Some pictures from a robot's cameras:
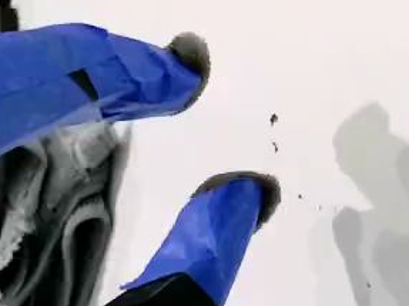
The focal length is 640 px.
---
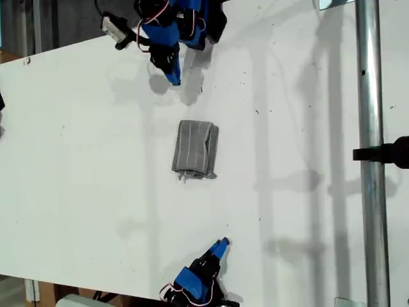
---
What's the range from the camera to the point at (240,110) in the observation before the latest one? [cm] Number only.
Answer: 22.9
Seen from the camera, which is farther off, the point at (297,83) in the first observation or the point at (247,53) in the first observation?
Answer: point at (247,53) in the first observation
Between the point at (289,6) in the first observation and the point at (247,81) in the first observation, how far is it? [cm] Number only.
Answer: 3.4
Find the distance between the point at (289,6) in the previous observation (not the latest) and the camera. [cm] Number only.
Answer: 20.6
